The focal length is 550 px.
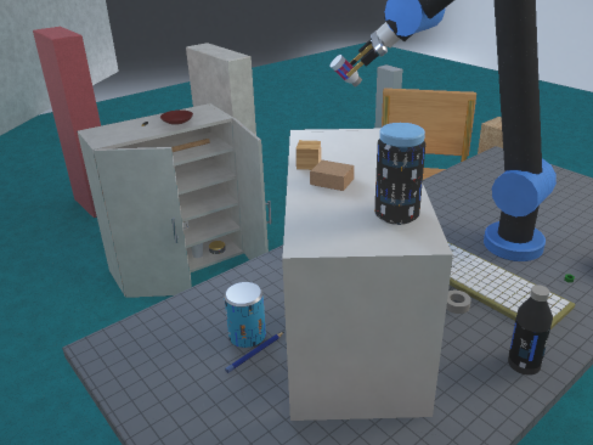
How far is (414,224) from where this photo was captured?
2.777 feet

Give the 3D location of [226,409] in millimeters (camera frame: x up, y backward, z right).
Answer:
(-321, -973, -120)

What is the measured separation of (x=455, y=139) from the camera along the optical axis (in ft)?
8.40

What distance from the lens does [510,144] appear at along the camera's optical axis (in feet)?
4.01

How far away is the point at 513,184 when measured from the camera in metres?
1.24

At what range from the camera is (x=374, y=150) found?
109.7cm

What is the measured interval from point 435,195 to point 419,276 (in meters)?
0.87

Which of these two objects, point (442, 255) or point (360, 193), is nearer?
point (442, 255)

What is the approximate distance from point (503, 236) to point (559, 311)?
10.03 inches

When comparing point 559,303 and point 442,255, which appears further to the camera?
point 559,303

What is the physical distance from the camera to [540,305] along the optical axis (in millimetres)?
947

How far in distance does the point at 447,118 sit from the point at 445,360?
1698 mm

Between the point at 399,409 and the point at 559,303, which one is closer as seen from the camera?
the point at 399,409

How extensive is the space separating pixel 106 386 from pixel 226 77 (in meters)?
1.88

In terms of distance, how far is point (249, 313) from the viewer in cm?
105.2

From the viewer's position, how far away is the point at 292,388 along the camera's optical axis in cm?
90.8

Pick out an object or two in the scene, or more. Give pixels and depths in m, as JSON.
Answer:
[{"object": "jar", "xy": [399, 173], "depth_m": 0.797}, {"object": "cube", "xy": [308, 155], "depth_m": 1.010}, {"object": "pencil", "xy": [253, 353], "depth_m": 1.074}]

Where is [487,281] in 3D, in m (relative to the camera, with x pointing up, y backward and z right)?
(-0.132, -1.226, 0.428)
